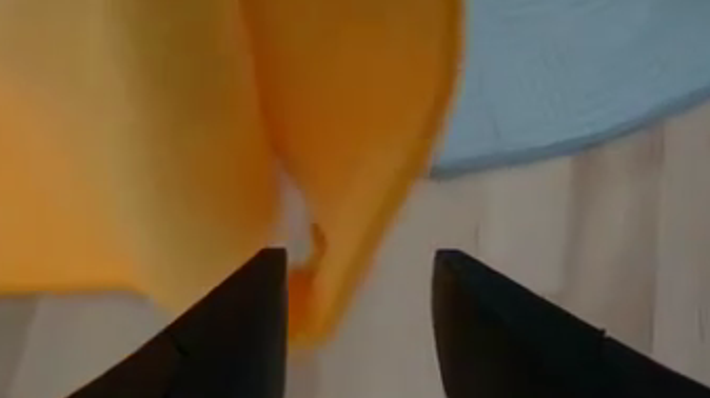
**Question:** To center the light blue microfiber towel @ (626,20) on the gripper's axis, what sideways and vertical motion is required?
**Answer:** 16.5 centimetres to the right, 0.6 centimetres up

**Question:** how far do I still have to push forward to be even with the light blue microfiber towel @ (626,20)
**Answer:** 28.9 centimetres

